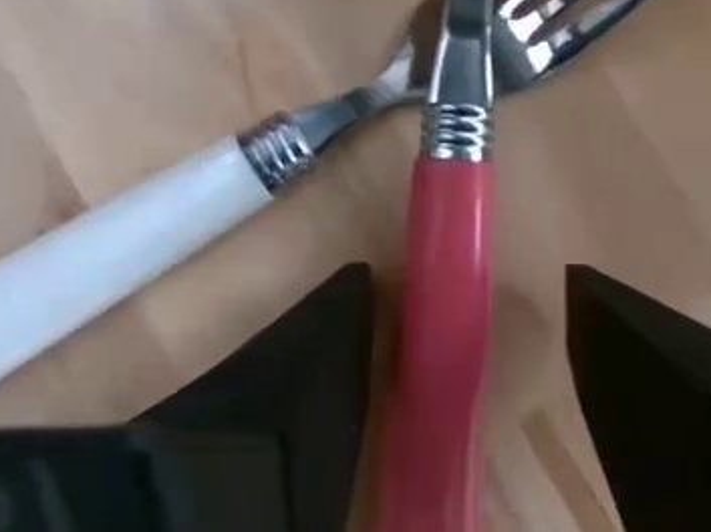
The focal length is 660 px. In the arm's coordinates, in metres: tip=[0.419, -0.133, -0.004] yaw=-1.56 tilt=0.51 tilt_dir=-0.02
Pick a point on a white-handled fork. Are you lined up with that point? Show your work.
White-handled fork: pixel (63, 287)
Going straight down, the gripper lands at: (478, 286)
Error right in the picture: about -0.065 m
Error up in the picture: about 0.000 m
Picture right, in the arm's axes = (cos(yaw), sin(yaw)) = (cos(-1.56), sin(-1.56)) = (0.011, -1.000)
Picture up, in the arm's axes = (-sin(yaw), cos(yaw)) = (1.000, 0.011)
Move = error right * picture right + error up * picture up = -0.065 * (0.011, -1.000) + 0.000 * (1.000, 0.011) = (-0.001, 0.065) m
New position = tip + move = (0.419, -0.133) + (-0.001, 0.065) = (0.418, -0.068) m
Length of the move = sqrt((-0.001)^2 + 0.065^2) = 0.065 m
Lined up (within 0.02 m)? 0.065 >= 0.02, so no
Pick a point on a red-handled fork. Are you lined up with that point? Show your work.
Red-handled fork: pixel (448, 244)
Going straight down, the gripper lands at: (478, 286)
Error right in the picture: about -0.006 m
Error up in the picture: about 0.006 m
Picture right, in the arm's axes = (cos(yaw), sin(yaw)) = (cos(-1.56), sin(-1.56)) = (0.011, -1.000)
Picture up, in the arm's axes = (-sin(yaw), cos(yaw)) = (1.000, 0.011)
Move = error right * picture right + error up * picture up = -0.006 * (0.011, -1.000) + 0.006 * (1.000, 0.011) = (0.006, 0.006) m
New position = tip + move = (0.419, -0.133) + (0.006, 0.006) = (0.425, -0.127) m
Length of the move = sqrt(0.006^2 + 0.006^2) = 0.008 m
Lined up (within 0.02 m)? 0.008 < 0.02, so yes
